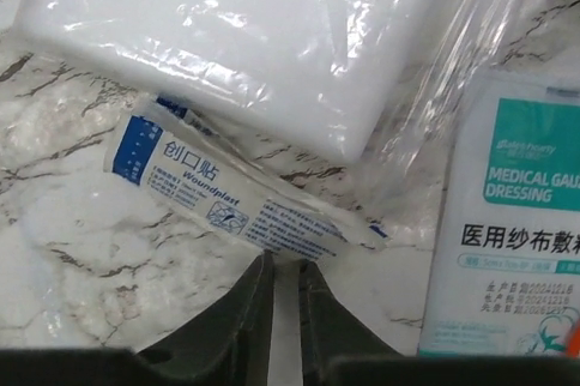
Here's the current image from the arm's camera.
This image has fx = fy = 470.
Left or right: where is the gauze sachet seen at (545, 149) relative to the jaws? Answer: The side of the gripper that the gauze sachet seen at (545, 149) is on is the right.
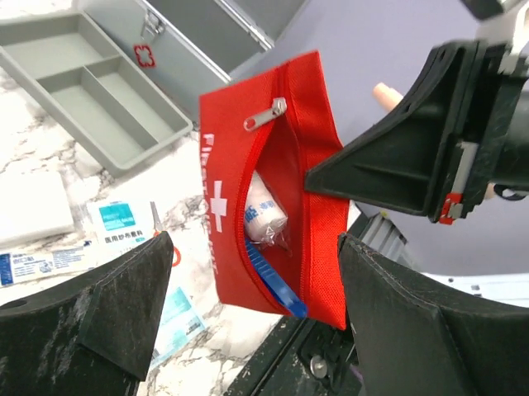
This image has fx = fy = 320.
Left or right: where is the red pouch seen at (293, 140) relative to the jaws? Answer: The side of the gripper that the red pouch seen at (293, 140) is on is the right.
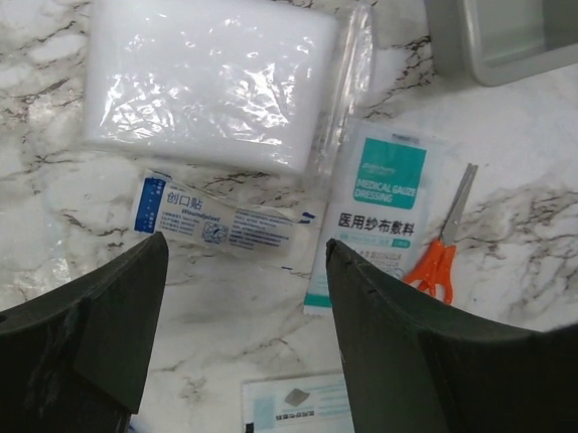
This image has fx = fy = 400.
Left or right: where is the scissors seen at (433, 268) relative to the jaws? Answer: The side of the gripper that the scissors seen at (433, 268) is on is the right.
